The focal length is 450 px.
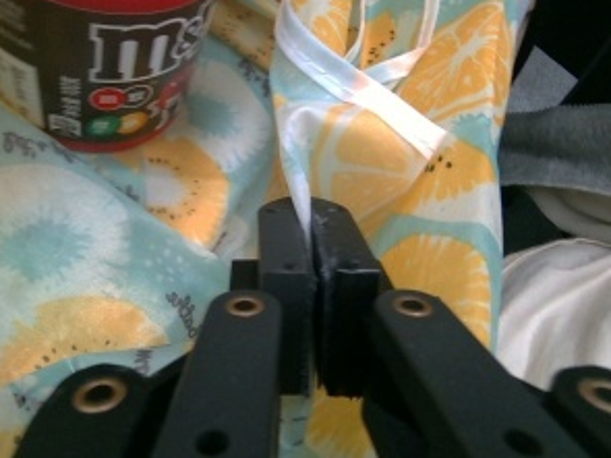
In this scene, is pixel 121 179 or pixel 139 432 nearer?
pixel 139 432

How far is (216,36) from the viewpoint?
0.554 ft

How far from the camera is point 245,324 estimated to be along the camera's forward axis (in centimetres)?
6.8

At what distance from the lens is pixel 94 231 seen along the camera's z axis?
108mm

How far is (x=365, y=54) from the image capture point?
0.16m

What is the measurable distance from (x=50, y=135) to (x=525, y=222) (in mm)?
299

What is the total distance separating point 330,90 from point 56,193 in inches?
3.22

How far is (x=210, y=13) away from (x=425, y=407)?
105mm

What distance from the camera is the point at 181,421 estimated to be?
50 mm

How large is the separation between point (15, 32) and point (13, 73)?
0.64 inches

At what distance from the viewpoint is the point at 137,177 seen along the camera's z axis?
0.14 m

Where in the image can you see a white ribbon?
[355,75]

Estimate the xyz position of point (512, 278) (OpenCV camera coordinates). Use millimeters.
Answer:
(115, 28, 265)

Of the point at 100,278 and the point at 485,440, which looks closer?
the point at 485,440

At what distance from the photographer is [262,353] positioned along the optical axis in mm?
62

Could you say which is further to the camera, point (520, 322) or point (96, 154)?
point (520, 322)

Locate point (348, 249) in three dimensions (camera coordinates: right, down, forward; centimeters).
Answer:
(0.8, 0.4, 8.7)

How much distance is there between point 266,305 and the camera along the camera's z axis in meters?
0.07
